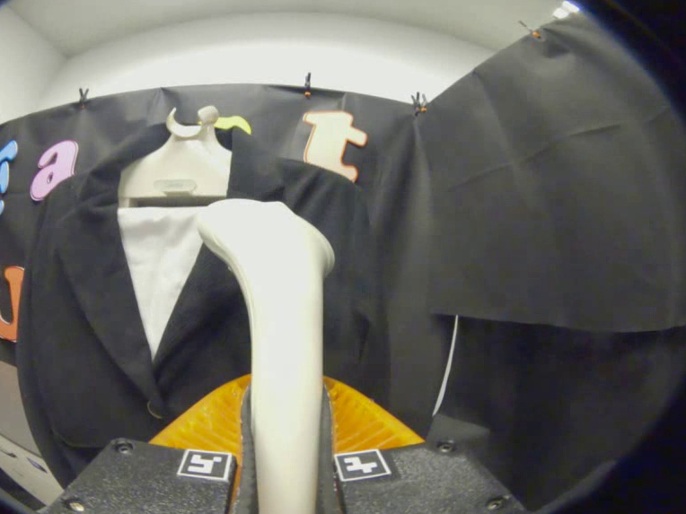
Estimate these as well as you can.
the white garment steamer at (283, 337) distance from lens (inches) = 4.2
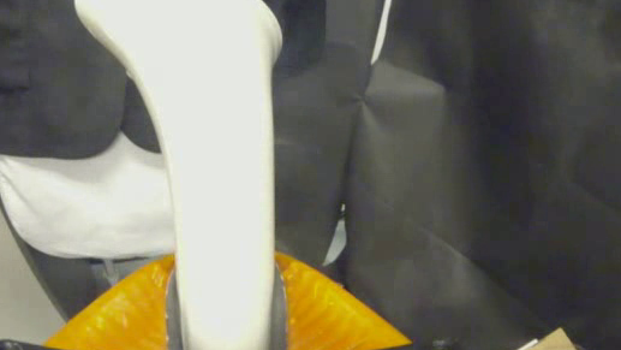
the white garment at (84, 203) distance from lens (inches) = 15.4
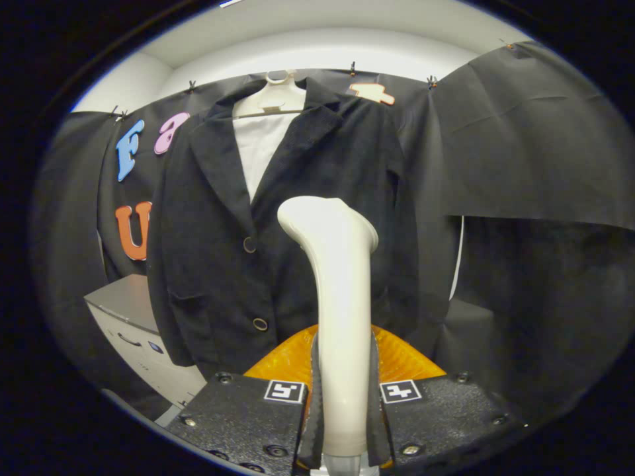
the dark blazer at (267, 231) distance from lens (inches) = 10.6
